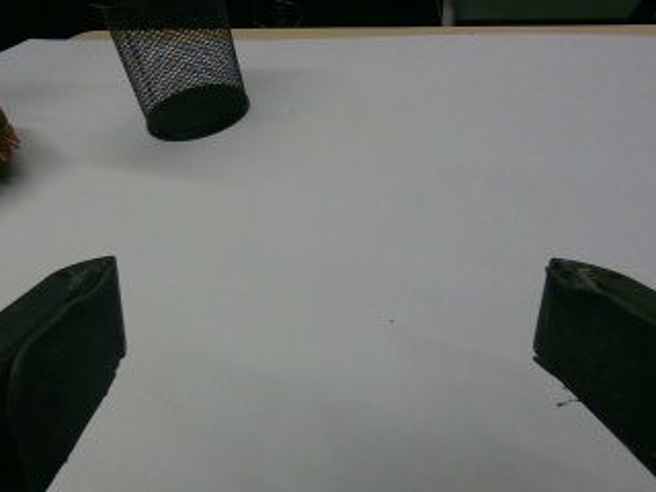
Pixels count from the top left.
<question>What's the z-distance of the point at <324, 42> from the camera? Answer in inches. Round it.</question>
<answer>17 inches</answer>
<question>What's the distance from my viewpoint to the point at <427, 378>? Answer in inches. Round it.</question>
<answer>6 inches</answer>
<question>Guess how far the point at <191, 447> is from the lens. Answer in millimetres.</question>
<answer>152 millimetres</answer>
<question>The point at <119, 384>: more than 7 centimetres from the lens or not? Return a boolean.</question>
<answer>true</answer>
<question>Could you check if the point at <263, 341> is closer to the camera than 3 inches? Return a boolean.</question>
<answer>false</answer>
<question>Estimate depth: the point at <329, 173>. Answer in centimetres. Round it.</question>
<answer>27 centimetres</answer>
